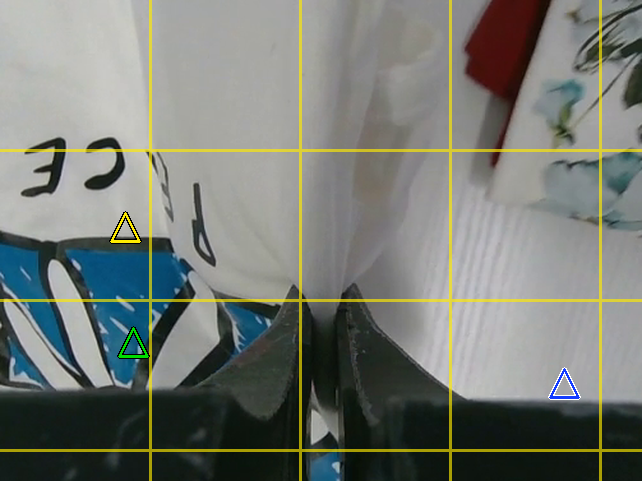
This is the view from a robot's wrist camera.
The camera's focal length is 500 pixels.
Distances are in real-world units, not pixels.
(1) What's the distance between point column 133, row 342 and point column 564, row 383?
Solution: 22.2 cm
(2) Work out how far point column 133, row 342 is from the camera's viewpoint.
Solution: 25.6 cm
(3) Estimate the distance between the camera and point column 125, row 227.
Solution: 25.2 cm
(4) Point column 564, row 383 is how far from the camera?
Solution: 25.5 cm
